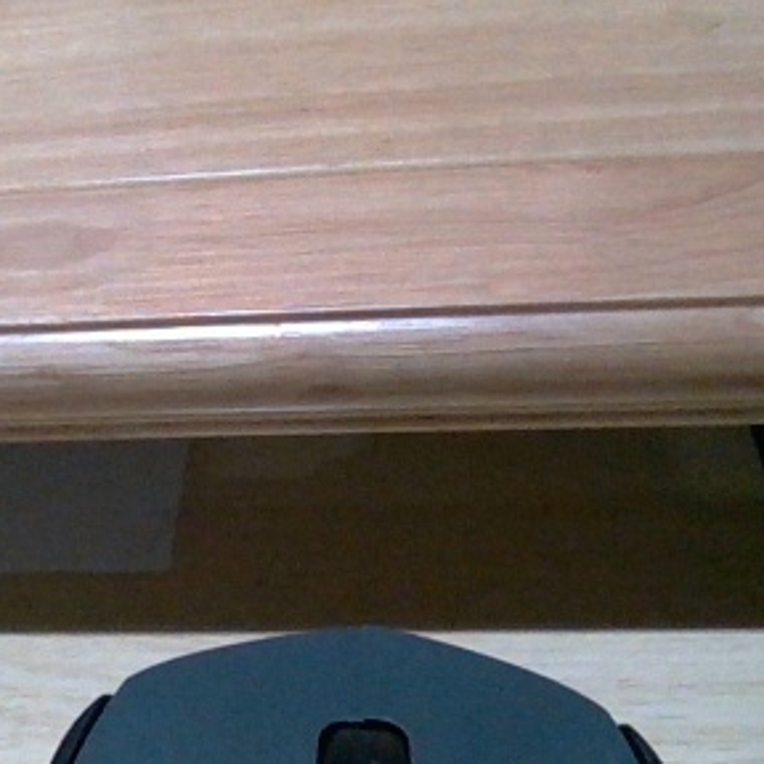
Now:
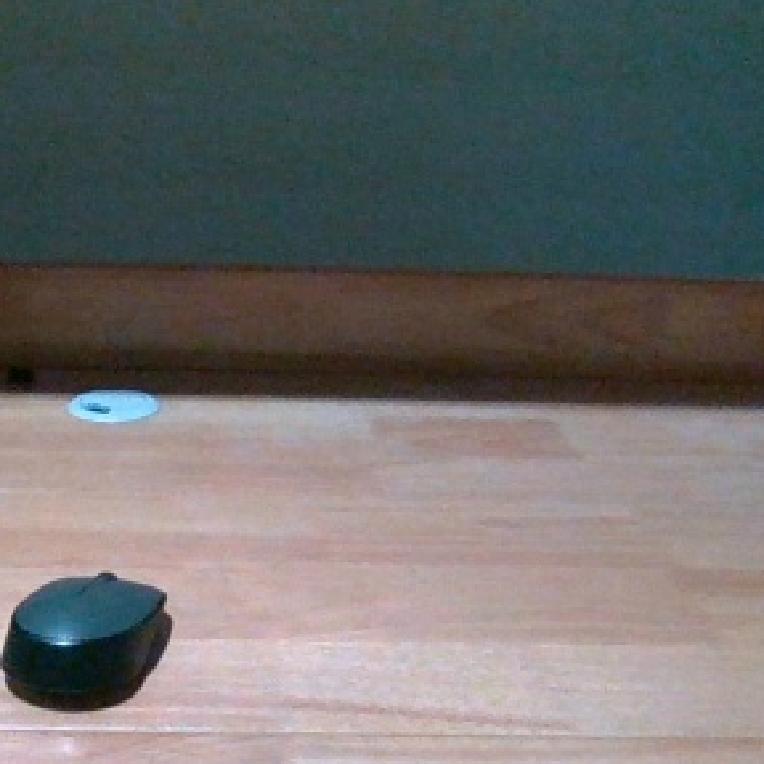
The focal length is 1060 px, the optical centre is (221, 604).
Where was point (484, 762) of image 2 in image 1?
out of view
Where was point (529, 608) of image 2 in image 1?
out of view
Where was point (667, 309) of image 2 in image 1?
out of view
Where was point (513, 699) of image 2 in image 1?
out of view
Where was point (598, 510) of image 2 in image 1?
out of view
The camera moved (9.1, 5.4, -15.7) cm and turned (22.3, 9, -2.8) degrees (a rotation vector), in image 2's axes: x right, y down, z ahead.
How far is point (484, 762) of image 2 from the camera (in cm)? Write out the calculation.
Same point in image 1: out of view, so can't triangulate
Depth by eye ~ 40.9 cm
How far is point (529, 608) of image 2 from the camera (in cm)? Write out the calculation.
Same point in image 1: out of view, so can't triangulate
Depth by eye ~ 51.2 cm
